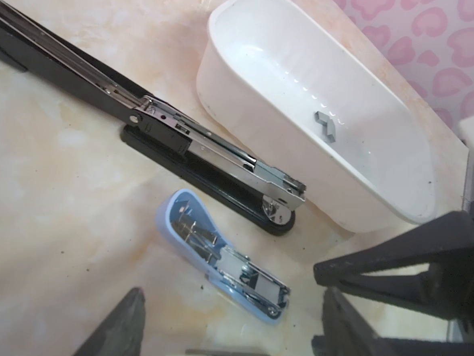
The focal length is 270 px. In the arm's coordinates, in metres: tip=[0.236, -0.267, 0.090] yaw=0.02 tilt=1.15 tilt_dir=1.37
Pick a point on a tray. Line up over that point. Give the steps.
Tray: pixel (223, 103)
Spot straight below the gripper: (163, 327)
Gap right in the image ≈ 0.021 m
Gap up in the image ≈ 0.147 m
Image right, in the arm's axes = (cos(yaw), sin(yaw)) = (cos(0.02), sin(0.02)) = (1.000, 0.020)
Image up, in the arm's axes = (-sin(yaw), cos(yaw)) = (-0.020, 1.000)
Move = gap right × image right + gap up × image up = 0.021 × (1.000, 0.020) + 0.147 × (-0.020, 1.000) = (0.018, 0.147) m
Goal = tip + move = (0.236, -0.267) + (0.018, 0.147) = (0.254, -0.120) m
Length of the move = √(0.018² + 0.147²) = 0.148 m
Already lined up (within 0.02 m)? 0.148 ≥ 0.02, so no
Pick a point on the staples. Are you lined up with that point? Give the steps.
Staples: pixel (329, 127)
Spot straight below the gripper: (163, 327)
Gap right in the image ≈ 0.172 m
Gap up in the image ≈ 0.196 m
Image right, in the arm's axes = (cos(yaw), sin(yaw)) = (cos(0.02), sin(0.02)) = (1.000, 0.020)
Image up, in the arm's axes = (-sin(yaw), cos(yaw)) = (-0.020, 1.000)
Move = gap right × image right + gap up × image up = 0.172 × (1.000, 0.020) + 0.196 × (-0.020, 1.000) = (0.168, 0.199) m
Goal = tip + move = (0.236, -0.267) + (0.168, 0.199) = (0.404, -0.068) m
Length of the move = √(0.168² + 0.199²) = 0.260 m
Lined up (within 0.02 m)? 0.260 ≥ 0.02, so no
